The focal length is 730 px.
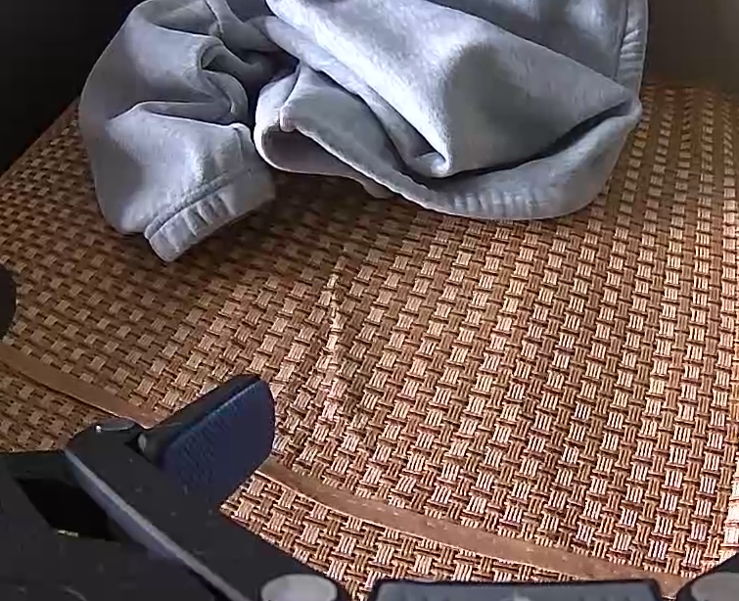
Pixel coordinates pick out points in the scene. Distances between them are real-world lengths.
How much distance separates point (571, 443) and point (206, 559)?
12.04 inches

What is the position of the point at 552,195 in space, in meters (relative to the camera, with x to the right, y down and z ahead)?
(0.113, -0.065, 0.438)

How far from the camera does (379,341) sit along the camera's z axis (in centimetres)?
40.5

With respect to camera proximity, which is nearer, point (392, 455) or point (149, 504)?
point (149, 504)

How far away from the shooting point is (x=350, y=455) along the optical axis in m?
0.362

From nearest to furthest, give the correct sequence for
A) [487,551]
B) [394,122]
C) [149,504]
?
[149,504]
[487,551]
[394,122]

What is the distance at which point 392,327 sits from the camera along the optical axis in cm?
41.0

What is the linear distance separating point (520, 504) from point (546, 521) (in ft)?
0.049

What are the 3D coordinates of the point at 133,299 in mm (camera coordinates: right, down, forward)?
(-148, 1, 441)

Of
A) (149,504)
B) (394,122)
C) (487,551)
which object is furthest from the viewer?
(394,122)

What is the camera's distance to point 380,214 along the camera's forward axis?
0.471 m

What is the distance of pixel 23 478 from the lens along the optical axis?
8.9 cm

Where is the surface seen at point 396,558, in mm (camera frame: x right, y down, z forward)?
(9, 119, 323)

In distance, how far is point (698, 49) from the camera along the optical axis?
52.3 centimetres

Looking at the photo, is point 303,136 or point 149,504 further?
point 303,136

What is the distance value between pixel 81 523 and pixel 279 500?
266 mm

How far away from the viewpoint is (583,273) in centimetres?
42.3

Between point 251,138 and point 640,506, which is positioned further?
point 251,138

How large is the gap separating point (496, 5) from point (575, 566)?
0.359m

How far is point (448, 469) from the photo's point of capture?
350 mm

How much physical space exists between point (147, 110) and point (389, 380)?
0.255m

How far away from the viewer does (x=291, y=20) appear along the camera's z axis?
479mm

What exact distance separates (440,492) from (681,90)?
0.393 metres
